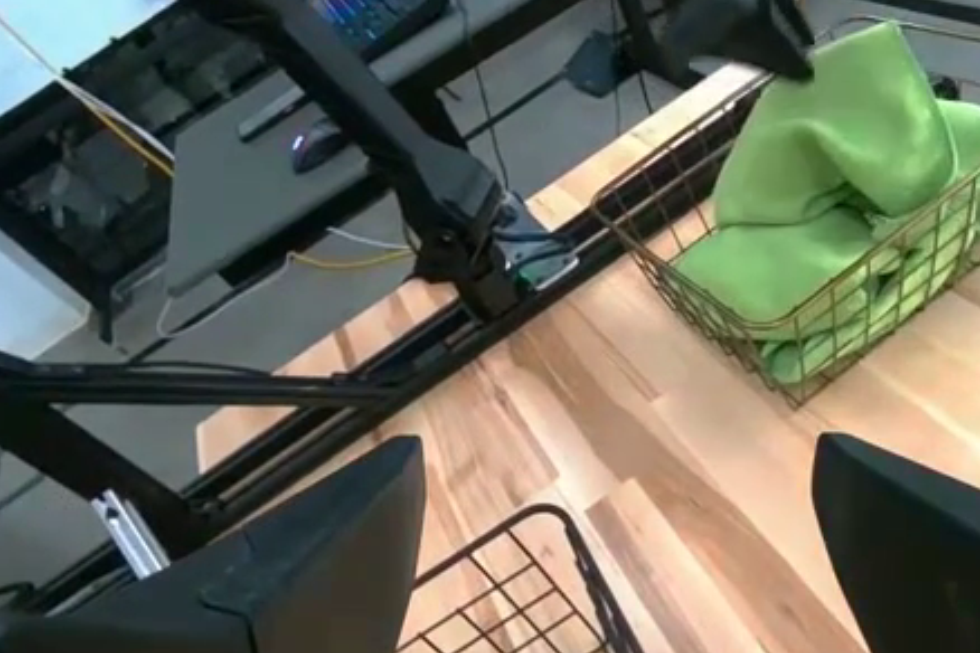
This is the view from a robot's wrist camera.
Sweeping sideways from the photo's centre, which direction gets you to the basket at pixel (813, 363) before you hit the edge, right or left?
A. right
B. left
A
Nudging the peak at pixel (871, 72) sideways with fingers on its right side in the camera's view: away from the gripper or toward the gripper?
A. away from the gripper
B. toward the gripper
B
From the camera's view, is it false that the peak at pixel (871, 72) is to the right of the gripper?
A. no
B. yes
A
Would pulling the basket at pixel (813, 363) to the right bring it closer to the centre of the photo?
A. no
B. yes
A
